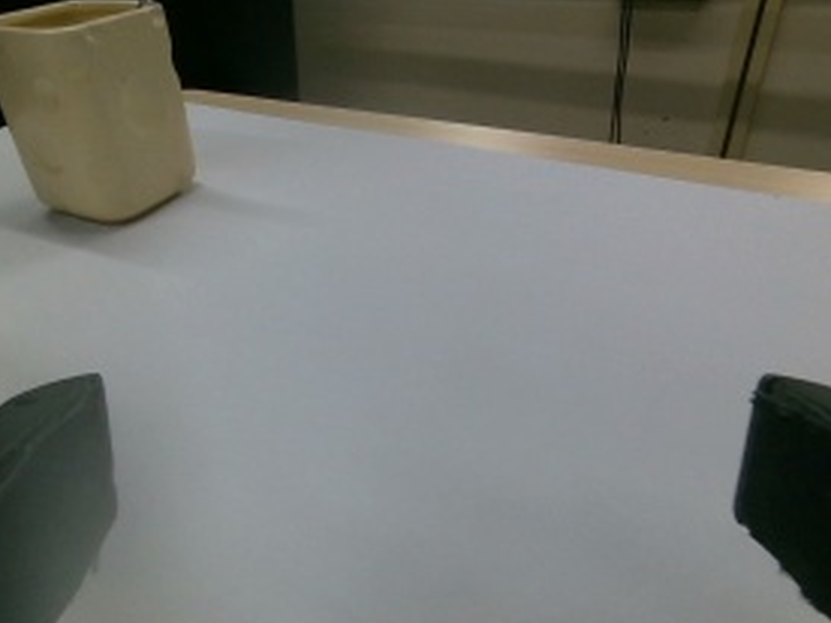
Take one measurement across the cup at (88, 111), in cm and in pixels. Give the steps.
Actual span ≈ 9.7 cm
Edge pixels: (10, 129), (178, 92)
Apparent span = √((178 - 10)² + (129 - 92)²) = 172 px
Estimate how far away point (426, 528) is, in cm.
19.8
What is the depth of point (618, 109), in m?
1.377
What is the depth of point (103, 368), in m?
0.276
